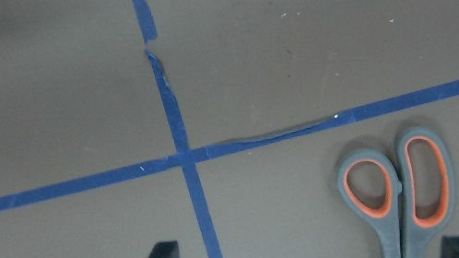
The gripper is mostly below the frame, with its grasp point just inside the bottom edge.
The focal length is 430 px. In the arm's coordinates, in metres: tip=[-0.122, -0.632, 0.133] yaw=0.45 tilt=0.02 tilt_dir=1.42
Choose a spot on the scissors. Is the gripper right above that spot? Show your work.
Scissors: at (404, 232)
Where the gripper would land: (292, 161)
Error right in the image ≈ 0.074 m
Error up in the image ≈ -0.049 m
Image right, in the arm's axes = (cos(yaw), sin(yaw)) = (cos(0.45), sin(0.45)) = (0.900, 0.435)
Image up, in the arm's axes = (-sin(yaw), cos(yaw)) = (-0.435, 0.900)
Move = error right · image right + error up · image up = 0.074 · (0.900, 0.435) + (-0.049) · (-0.435, 0.900) = (0.088, -0.012) m
Goal = tip + move = (-0.122, -0.632) + (0.088, -0.012) = (-0.034, -0.644) m
Length of the move = √(0.088² + (-0.012)²) = 0.089 m
Lined up (within 0.02 m)? 0.089 ≥ 0.02, so no
